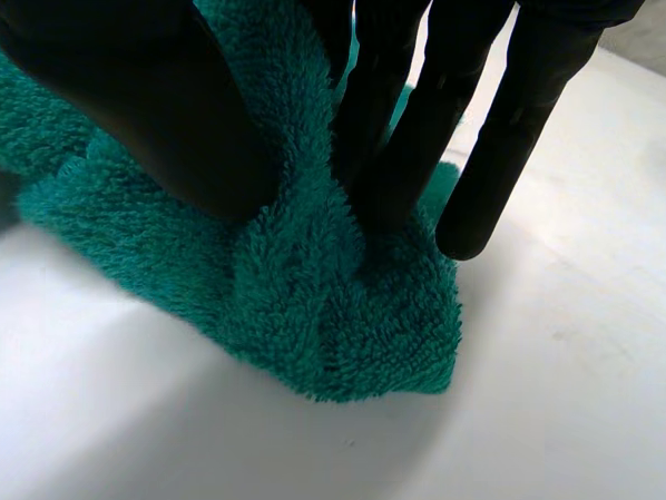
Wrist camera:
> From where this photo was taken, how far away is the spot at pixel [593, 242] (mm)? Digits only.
217
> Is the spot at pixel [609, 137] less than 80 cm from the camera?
yes
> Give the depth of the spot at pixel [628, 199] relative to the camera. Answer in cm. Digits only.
26.3
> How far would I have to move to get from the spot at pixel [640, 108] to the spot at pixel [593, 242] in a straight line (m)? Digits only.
0.292
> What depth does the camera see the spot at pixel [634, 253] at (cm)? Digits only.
22.1
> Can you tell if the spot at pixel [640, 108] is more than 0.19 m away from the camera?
yes
